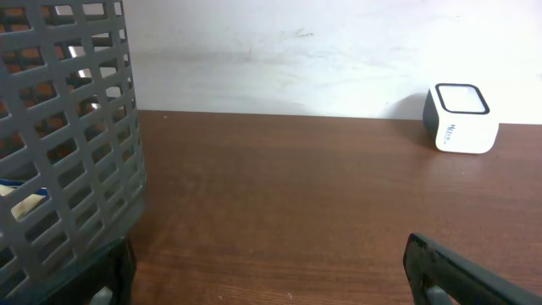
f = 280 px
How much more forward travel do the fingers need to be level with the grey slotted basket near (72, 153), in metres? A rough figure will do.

0.13 metres

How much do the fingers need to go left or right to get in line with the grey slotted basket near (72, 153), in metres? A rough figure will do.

0.17 metres left

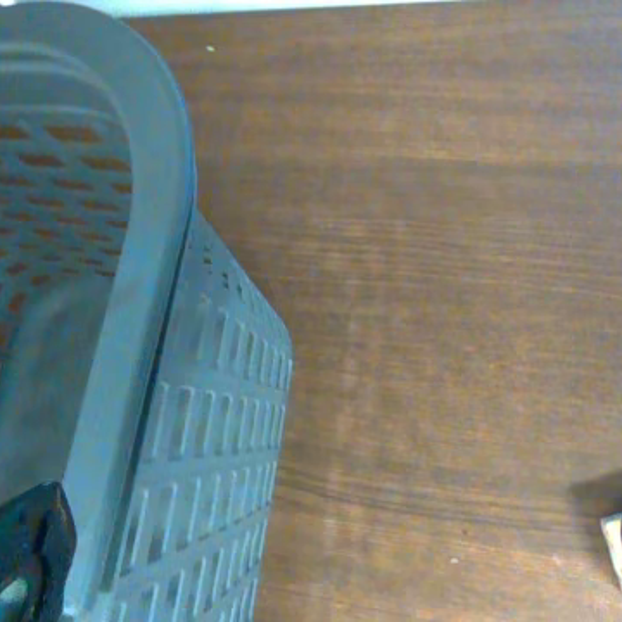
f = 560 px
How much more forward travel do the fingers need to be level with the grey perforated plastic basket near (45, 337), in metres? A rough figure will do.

0.32 metres

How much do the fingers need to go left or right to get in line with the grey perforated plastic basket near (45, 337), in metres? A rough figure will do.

0.25 metres left

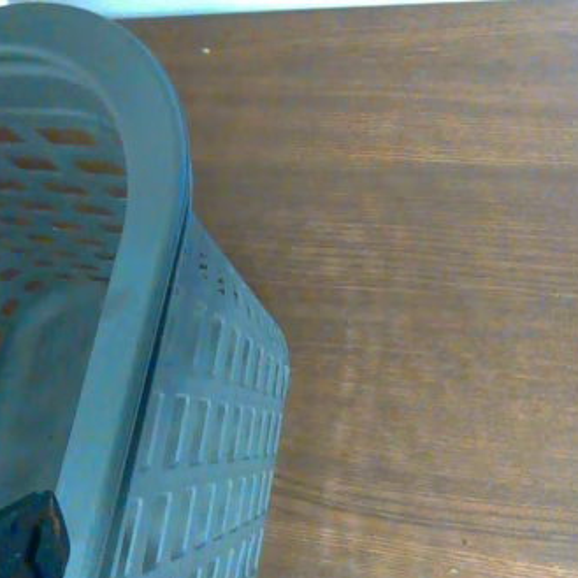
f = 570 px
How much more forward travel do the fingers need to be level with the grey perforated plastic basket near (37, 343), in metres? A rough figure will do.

0.33 metres

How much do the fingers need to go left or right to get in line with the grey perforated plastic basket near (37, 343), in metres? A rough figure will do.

0.25 metres left

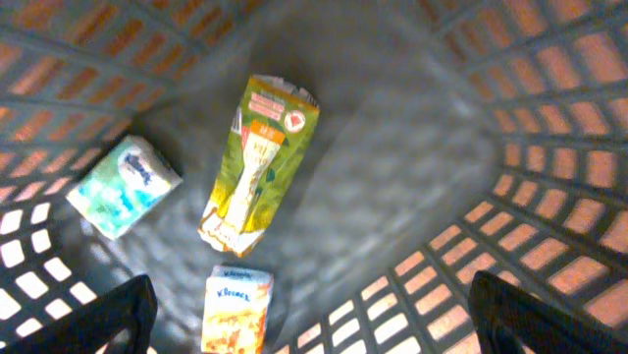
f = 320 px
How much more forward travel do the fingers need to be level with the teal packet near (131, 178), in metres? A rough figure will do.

0.15 metres

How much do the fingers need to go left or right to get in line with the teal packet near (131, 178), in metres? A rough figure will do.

0.14 metres left

